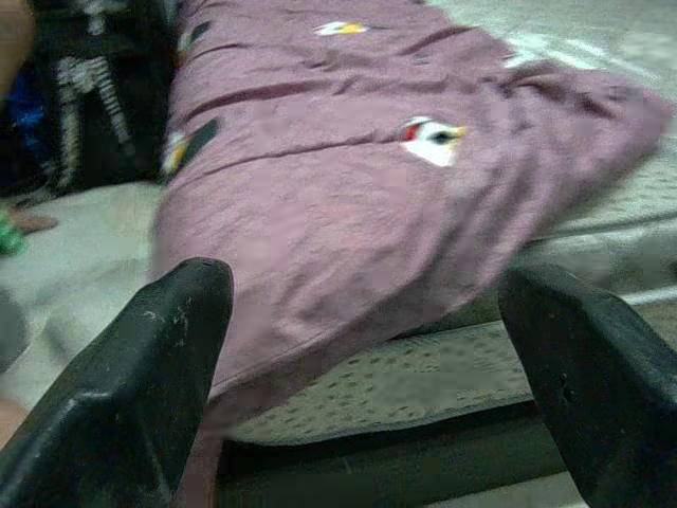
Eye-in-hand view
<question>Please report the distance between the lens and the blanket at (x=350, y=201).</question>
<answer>323 millimeters</answer>
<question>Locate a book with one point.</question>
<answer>not in frame</answer>
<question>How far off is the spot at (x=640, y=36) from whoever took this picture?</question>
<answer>857 millimeters</answer>
